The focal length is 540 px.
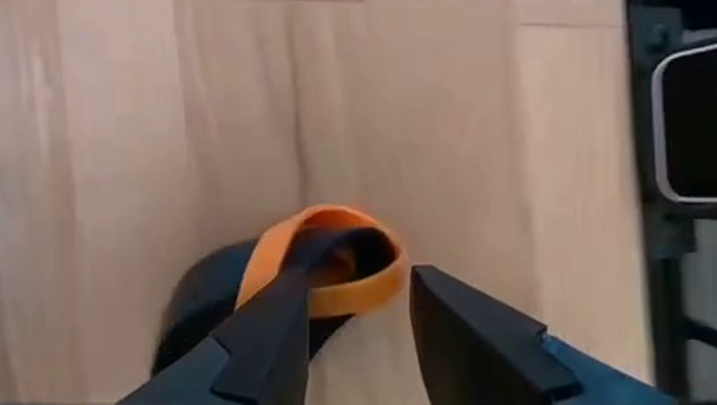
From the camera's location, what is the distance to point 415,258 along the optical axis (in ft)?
0.47

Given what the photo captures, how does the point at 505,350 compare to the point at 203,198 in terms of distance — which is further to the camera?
the point at 203,198

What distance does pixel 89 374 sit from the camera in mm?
106

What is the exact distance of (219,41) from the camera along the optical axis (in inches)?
4.72

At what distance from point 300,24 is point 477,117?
0.06 m

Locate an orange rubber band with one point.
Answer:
[331, 238]

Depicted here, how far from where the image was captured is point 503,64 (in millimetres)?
156

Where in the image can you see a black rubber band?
(208,313)

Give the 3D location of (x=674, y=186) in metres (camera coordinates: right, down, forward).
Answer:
(0.092, -0.005, 0.166)

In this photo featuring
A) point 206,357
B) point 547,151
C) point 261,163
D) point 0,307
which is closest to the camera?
point 206,357

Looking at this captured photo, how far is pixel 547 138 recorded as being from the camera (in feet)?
0.53

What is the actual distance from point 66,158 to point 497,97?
11.2 cm

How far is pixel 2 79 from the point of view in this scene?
100mm

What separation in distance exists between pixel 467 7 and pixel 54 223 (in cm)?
11.7

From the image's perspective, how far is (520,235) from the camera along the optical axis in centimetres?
15.8

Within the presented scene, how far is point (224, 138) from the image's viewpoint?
12.0cm

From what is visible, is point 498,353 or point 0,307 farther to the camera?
point 0,307

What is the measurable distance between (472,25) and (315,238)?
3.10 inches

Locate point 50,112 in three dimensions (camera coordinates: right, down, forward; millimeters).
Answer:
(-62, -18, 104)
